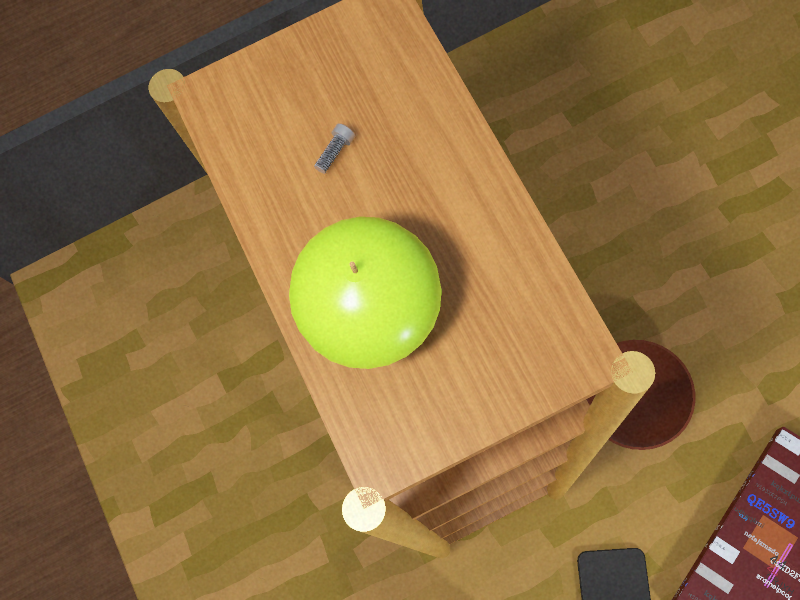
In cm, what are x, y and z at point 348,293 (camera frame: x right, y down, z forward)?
(-2.3, -0.3, 43.0)

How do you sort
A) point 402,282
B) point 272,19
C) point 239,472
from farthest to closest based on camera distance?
point 239,472, point 272,19, point 402,282

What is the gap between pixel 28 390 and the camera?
6.572 ft

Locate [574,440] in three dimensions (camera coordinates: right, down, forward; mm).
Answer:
(131, 105, 706)

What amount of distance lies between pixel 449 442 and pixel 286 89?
0.22m

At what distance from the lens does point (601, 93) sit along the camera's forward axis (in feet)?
4.11

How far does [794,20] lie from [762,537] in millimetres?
679

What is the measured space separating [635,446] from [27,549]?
135.9 centimetres

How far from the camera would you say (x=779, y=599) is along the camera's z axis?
40.49 inches

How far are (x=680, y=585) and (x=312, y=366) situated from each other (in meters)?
0.74

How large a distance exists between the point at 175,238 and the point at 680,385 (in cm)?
67.1

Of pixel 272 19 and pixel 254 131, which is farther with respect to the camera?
pixel 272 19

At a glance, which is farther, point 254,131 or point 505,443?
point 505,443

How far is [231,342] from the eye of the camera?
1.21m

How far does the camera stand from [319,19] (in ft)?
1.81

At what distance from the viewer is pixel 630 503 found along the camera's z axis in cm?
110.0

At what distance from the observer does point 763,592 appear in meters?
1.03

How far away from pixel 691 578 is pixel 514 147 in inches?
22.57

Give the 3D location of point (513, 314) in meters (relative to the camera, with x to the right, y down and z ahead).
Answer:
(0.059, 0.008, 0.489)

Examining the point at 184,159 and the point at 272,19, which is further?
the point at 184,159

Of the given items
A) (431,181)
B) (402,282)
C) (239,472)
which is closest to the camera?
(402,282)

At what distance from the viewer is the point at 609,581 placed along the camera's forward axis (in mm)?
1070

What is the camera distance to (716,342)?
1.14m
